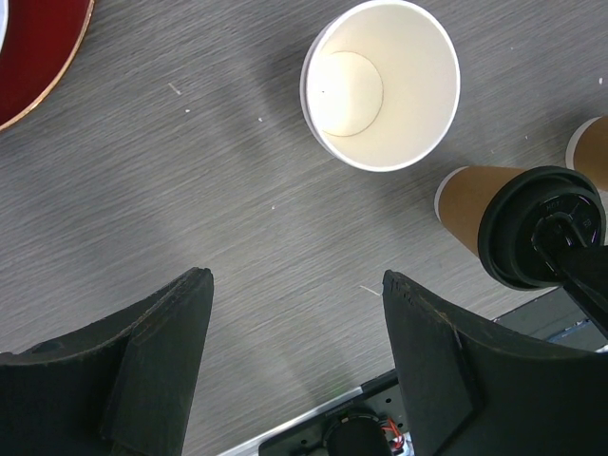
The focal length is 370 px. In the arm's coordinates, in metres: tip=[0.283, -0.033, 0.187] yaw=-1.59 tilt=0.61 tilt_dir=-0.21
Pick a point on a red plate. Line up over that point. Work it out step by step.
Red plate: pixel (45, 32)
Going straight down, the gripper lands at: (269, 194)
Gap right in the picture ≈ -0.148 m
Gap up in the picture ≈ 0.116 m
Picture right, in the arm's axes = (cos(yaw), sin(yaw)) = (cos(-1.59), sin(-1.59)) = (-0.019, -1.000)
Picture up, in the arm's axes = (-sin(yaw), cos(yaw)) = (1.000, -0.019)
Move = gap right * picture right + gap up * picture up = -0.148 * (-0.019, -1.000) + 0.116 * (1.000, -0.019) = (0.119, 0.146) m
New position = tip + move = (0.283, -0.033) + (0.119, 0.146) = (0.402, 0.113) m
Length of the move = sqrt(0.119^2 + 0.146^2) = 0.188 m
Lined up before moving (within 0.02 m)? 0.188 >= 0.02, so no
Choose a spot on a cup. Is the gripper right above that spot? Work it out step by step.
Cup: pixel (381, 80)
Going straight down, the gripper lands at: (269, 194)
Gap right in the picture ≈ 0.084 m
Gap up in the picture ≈ 0.090 m
Picture right, in the arm's axes = (cos(yaw), sin(yaw)) = (cos(-1.59), sin(-1.59)) = (-0.019, -1.000)
Picture up, in the arm's axes = (-sin(yaw), cos(yaw)) = (1.000, -0.019)
Move = gap right * picture right + gap up * picture up = 0.084 * (-0.019, -1.000) + 0.090 * (1.000, -0.019) = (0.088, -0.086) m
New position = tip + move = (0.283, -0.033) + (0.088, -0.086) = (0.371, -0.119) m
Length of the move = sqrt(0.088^2 + (-0.086)^2) = 0.123 m
Lined up (within 0.02 m)? 0.123 >= 0.02, so no
